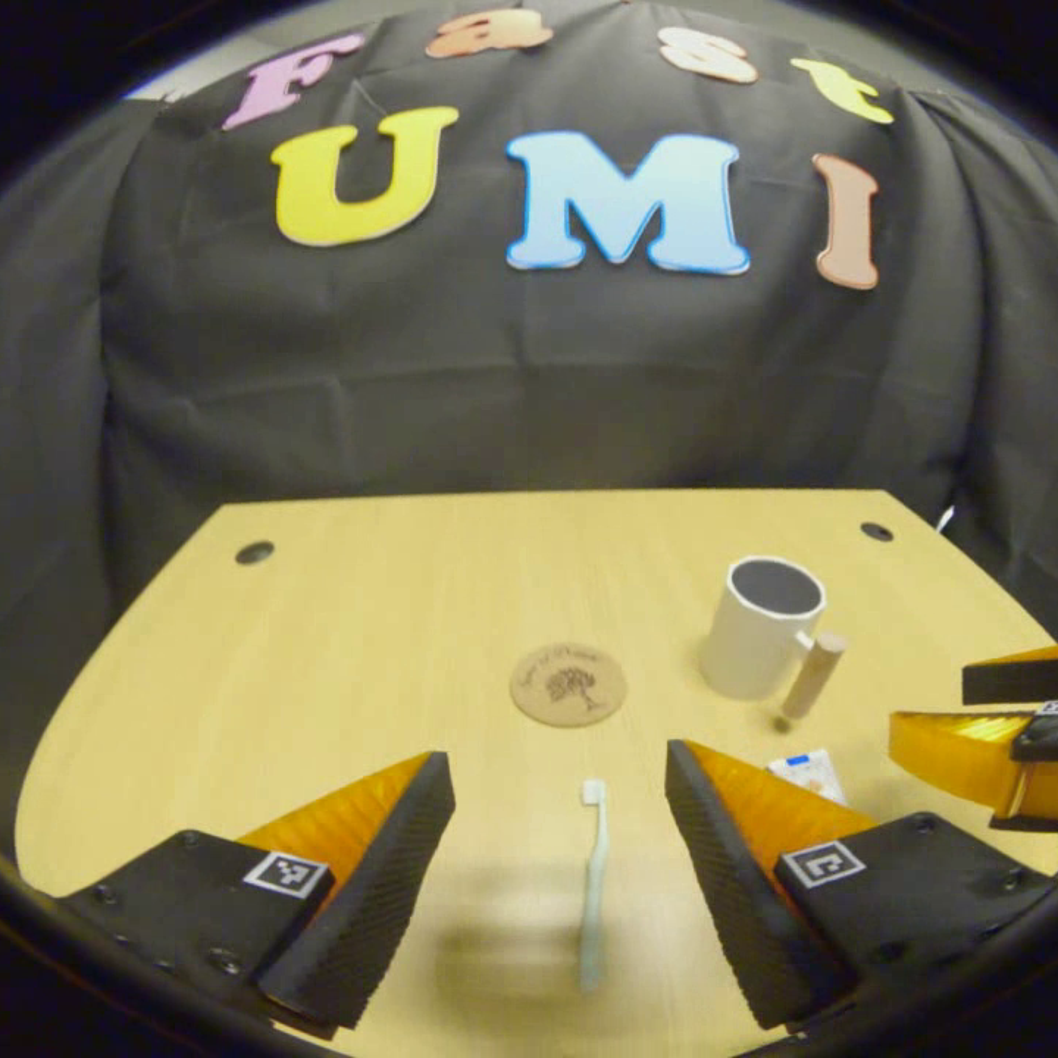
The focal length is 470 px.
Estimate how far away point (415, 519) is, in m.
0.637
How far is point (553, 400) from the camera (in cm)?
75.9
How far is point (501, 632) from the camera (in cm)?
44.0
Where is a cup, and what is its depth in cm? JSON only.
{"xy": [763, 644], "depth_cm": 32.2}
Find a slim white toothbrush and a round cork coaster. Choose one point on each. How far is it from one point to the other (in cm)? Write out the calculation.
Slim white toothbrush: pixel (592, 783), depth ≈ 28.3 cm
Round cork coaster: pixel (567, 678), depth ≈ 38.0 cm
Gap across the image ≈ 6.1 cm
Depth gap = 38.0 - 28.3 = 9.7 cm
Total distance = √(gap across the image² + depth gap²) = √(6.1² + 9.7²) = 11.5 cm
